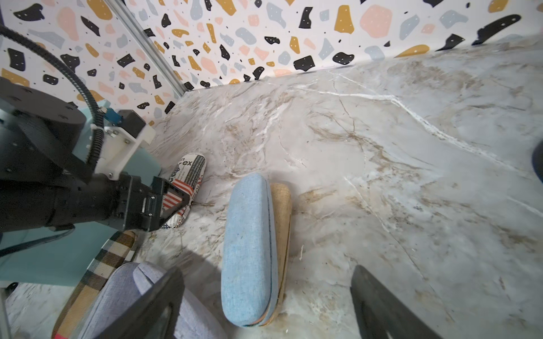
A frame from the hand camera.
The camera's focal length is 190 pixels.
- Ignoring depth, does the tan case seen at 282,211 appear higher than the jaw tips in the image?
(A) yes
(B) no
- (A) yes
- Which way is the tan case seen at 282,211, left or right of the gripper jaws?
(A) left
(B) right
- (B) right
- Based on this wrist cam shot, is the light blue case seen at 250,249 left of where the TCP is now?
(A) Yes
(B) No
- (A) Yes
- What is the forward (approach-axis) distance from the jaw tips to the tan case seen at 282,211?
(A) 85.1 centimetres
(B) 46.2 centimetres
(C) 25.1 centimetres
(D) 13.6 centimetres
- (D) 13.6 centimetres
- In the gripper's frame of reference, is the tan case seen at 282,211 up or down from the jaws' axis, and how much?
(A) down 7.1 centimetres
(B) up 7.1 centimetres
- (A) down 7.1 centimetres
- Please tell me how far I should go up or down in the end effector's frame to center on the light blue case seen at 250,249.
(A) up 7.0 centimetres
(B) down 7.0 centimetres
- (B) down 7.0 centimetres
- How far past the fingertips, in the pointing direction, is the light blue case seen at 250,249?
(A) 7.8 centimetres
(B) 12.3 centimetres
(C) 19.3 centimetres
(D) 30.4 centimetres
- (A) 7.8 centimetres
